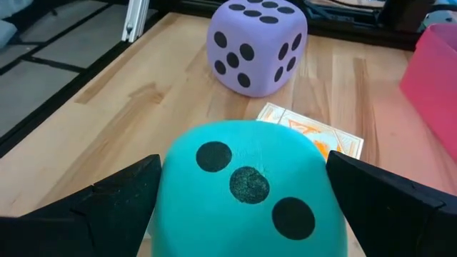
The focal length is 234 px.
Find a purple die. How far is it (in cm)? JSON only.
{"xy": [258, 44], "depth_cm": 20.7}
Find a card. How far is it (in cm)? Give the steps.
Pixel: (323, 133)
Endpoints: (258, 115), (360, 155)
Size in pixels = √((360 - 258)² + (155 - 115)²) = 110 px
Actual size ≈ 8.9 cm
Distance from the camera = focal length · actual size / size in pixels = 234 · 8.9 / 110 = 18.9 cm
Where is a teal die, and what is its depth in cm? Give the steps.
Pixel: (246, 181)
Endpoints: (159, 188), (331, 188)
Size in pixels = 331 - 159 = 172 px
Actual size ≈ 7.3 cm
Distance from the camera = focal length · actual size / size in pixels = 234 · 7.3 / 172 = 9.9 cm
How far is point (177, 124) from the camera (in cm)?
22.9
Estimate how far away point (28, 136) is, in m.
0.214
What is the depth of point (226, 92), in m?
0.263
